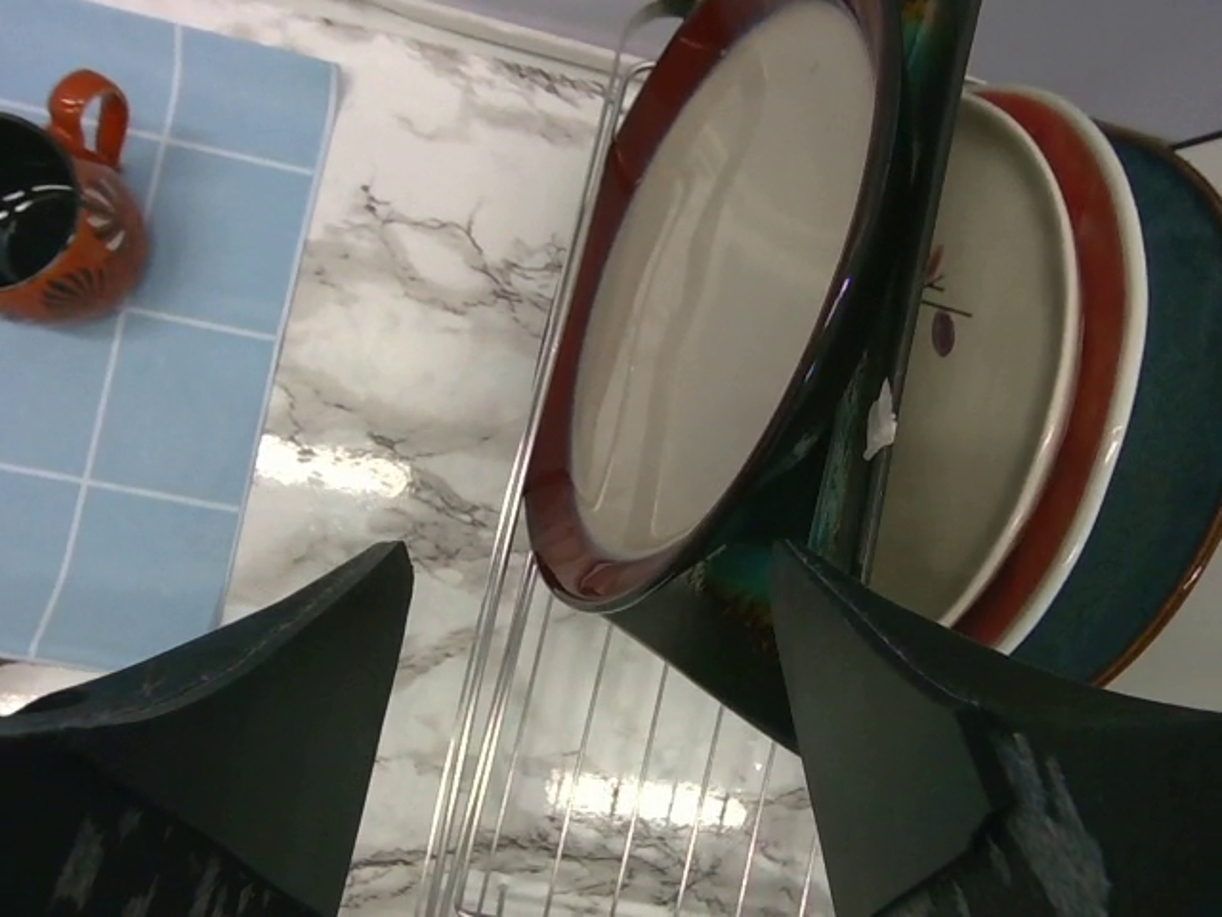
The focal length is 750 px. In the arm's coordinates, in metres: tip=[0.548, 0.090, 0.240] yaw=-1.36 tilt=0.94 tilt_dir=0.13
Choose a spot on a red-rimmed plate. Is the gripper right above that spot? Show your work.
Red-rimmed plate: at (718, 316)
Going straight down, the gripper lands at: (563, 542)
Offset right in the picture ~ 0.044 m
Offset up in the picture ~ 0.066 m
Picture right, in the arm's axes = (cos(yaw), sin(yaw)) = (cos(-1.36), sin(-1.36)) = (0.209, -0.978)
Picture up, in the arm's axes = (-sin(yaw), cos(yaw)) = (0.978, 0.209)
Move = offset right * picture right + offset up * picture up = 0.044 * (0.209, -0.978) + 0.066 * (0.978, 0.209) = (0.074, -0.029) m
New position = tip + move = (0.548, 0.090) + (0.074, -0.029) = (0.622, 0.061) m
Distance to move = sqrt(0.074**2 + (-0.029)**2) = 0.079 m
Lined up (within 0.02 m)? 0.079 >= 0.02, so no
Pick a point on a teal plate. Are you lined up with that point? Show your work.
Teal plate: at (1148, 553)
Going straight down, the gripper lands at: (563, 542)
Offset right in the picture ~ 0.134 m
Offset up in the picture ~ -0.002 m
Picture right, in the arm's axes = (cos(yaw), sin(yaw)) = (cos(-1.36), sin(-1.36)) = (0.209, -0.978)
Picture up, in the arm's axes = (-sin(yaw), cos(yaw)) = (0.978, 0.209)
Move = offset right * picture right + offset up * picture up = 0.134 * (0.209, -0.978) + (-0.002) * (0.978, 0.209) = (0.026, -0.131) m
New position = tip + move = (0.548, 0.090) + (0.026, -0.131) = (0.574, -0.041) m
Distance to move = sqrt(0.026**2 + (-0.131)**2) = 0.134 m
Lined up (within 0.02 m)? 0.134 >= 0.02, so no
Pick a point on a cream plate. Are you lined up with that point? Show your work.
Cream plate: at (995, 344)
Going straight down, the gripper lands at: (563, 542)
Offset right in the picture ~ 0.109 m
Offset up in the picture ~ 0.051 m
Picture right, in the arm's axes = (cos(yaw), sin(yaw)) = (cos(-1.36), sin(-1.36)) = (0.209, -0.978)
Picture up, in the arm's axes = (-sin(yaw), cos(yaw)) = (0.978, 0.209)
Move = offset right * picture right + offset up * picture up = 0.109 * (0.209, -0.978) + 0.051 * (0.978, 0.209) = (0.073, -0.096) m
New position = tip + move = (0.548, 0.090) + (0.073, -0.096) = (0.621, -0.006) m
Distance to move = sqrt(0.073**2 + (-0.096)**2) = 0.121 m
Lined up (within 0.02 m)? 0.121 >= 0.02, so no
